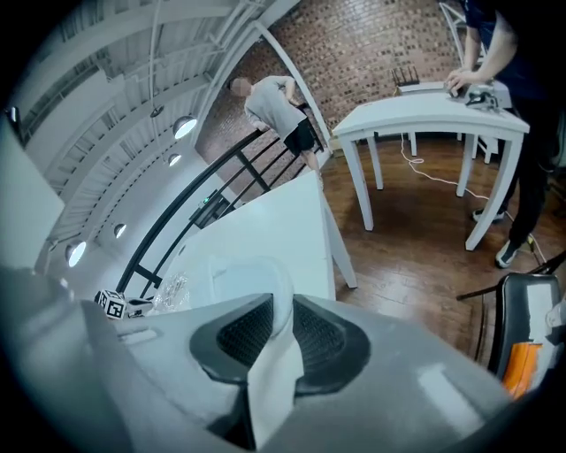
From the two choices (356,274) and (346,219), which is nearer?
(356,274)

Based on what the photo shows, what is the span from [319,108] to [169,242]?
5936 millimetres

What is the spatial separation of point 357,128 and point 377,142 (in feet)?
6.072

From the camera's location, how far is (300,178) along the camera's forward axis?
350mm

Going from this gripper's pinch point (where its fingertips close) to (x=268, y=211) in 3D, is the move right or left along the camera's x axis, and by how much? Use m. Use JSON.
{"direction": "left", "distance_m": 0.034}

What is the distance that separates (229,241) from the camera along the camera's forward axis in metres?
0.340

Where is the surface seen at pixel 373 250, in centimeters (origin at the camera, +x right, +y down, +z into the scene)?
(59.9, 16.7, 80.1)

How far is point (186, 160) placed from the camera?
13.906 ft

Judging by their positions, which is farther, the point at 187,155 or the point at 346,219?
the point at 187,155

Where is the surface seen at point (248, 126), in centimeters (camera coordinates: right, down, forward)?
(-86.5, -233.0, 266.5)

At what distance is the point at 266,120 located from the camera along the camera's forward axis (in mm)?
1214

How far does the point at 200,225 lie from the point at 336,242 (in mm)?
5939

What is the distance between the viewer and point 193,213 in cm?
467.4

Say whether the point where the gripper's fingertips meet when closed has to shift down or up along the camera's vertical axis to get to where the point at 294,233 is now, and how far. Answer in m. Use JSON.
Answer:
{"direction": "up", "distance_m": 0.041}

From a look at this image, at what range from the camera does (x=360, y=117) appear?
467 mm

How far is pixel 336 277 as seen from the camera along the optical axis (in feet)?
2.737

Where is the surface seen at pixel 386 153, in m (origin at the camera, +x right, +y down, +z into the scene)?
(1.299, -0.936, 1.356)

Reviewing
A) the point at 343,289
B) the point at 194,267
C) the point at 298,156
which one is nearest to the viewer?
the point at 194,267

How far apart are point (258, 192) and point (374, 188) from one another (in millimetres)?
4342

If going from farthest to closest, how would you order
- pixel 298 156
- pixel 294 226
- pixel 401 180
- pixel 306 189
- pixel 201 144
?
pixel 201 144 > pixel 298 156 > pixel 401 180 > pixel 306 189 > pixel 294 226

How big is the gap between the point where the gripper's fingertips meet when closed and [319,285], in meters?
0.063

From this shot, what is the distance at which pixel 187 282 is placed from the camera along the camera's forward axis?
13.12 inches

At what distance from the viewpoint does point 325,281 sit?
0.145 m

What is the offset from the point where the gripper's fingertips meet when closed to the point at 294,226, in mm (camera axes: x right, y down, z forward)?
(23, -53, 133)

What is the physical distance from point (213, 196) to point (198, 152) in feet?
17.272

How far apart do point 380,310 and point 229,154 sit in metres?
1.668
